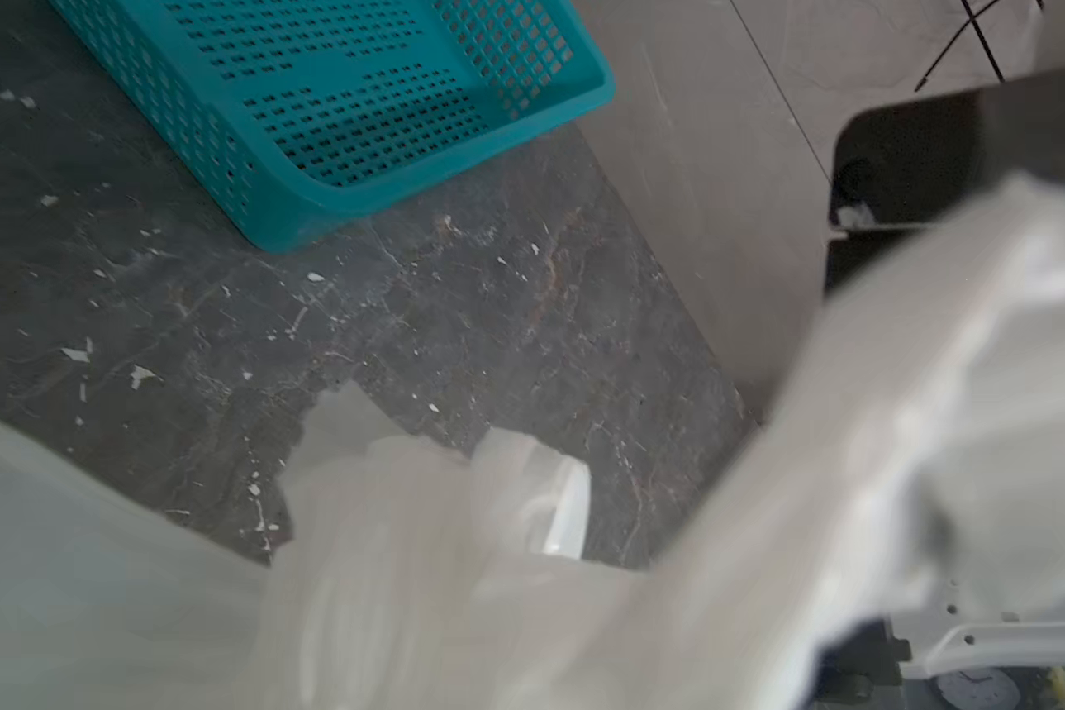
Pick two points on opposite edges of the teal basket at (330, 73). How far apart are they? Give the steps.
Actual span ≈ 32.7 cm
Edges: (130, 97), (610, 97)
Span in the image = 610 - 130 = 480 px
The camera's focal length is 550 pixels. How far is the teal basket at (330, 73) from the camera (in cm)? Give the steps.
Distance from the camera = focal length · actual span / span in the image = 550 · 32.7 / 480 = 37.5 cm
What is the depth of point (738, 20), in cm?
56.6
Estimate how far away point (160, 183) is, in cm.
30.4
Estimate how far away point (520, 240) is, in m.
0.494
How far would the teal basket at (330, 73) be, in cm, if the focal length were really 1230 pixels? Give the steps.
Distance from the camera = focal length · actual span / span in the image = 1230 · 32.7 / 480 = 83.8 cm
